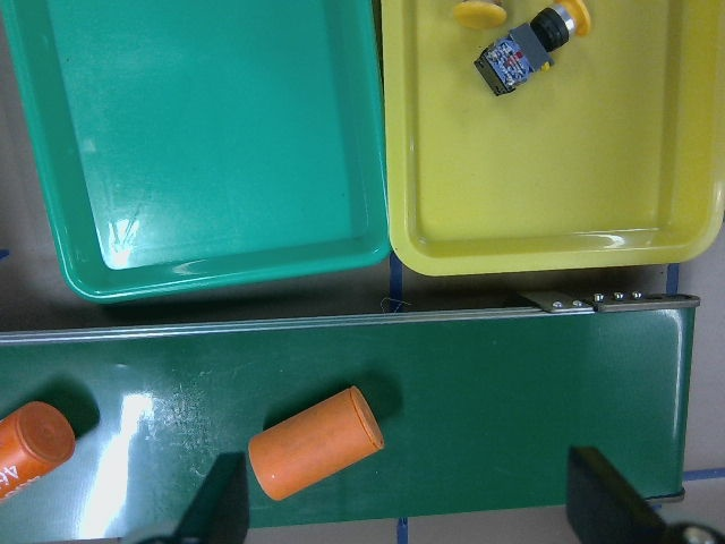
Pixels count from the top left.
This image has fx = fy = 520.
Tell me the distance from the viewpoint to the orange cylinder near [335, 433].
It's roughly 34.8 centimeters from the lens.
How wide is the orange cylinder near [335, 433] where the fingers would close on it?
Maybe 4.7 centimeters.
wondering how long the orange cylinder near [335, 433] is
I make the orange cylinder near [335, 433] about 8.9 centimeters.
